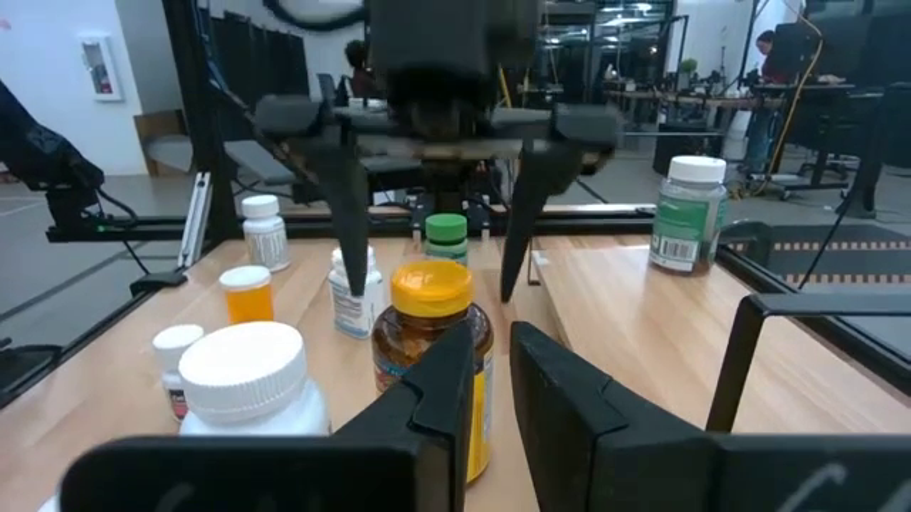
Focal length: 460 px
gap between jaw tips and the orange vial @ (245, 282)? 37.6 cm
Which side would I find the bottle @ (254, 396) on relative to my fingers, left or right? Left
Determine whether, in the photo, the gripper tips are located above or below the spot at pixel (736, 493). Above
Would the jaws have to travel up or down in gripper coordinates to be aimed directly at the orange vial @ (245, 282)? Down
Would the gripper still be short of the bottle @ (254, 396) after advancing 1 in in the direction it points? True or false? True
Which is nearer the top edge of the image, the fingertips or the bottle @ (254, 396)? The fingertips
